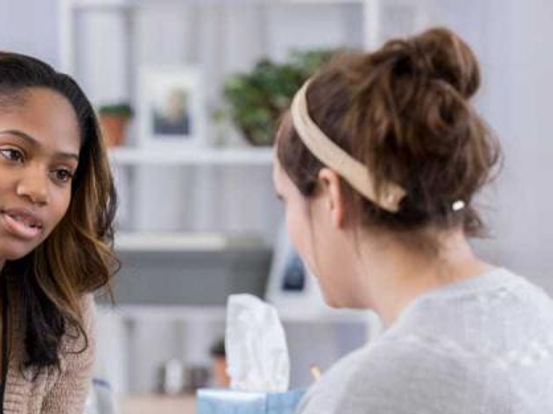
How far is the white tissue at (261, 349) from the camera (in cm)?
289.1
